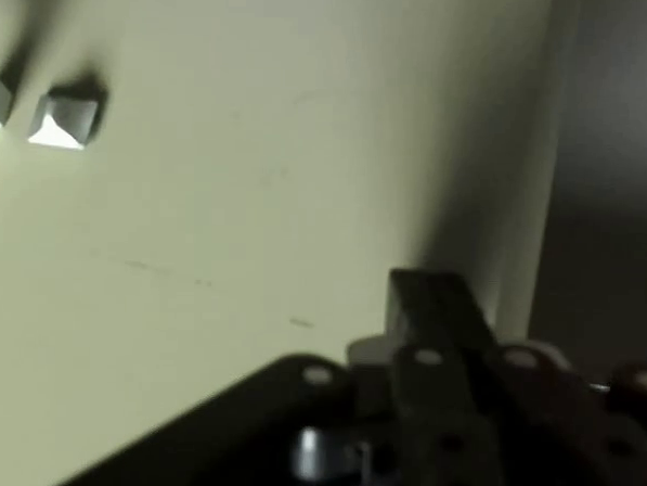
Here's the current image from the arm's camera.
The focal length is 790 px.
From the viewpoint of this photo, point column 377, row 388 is thirteen centimetres away.
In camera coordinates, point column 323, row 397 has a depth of eleven centimetres.
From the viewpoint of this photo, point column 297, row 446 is eleven centimetres away.
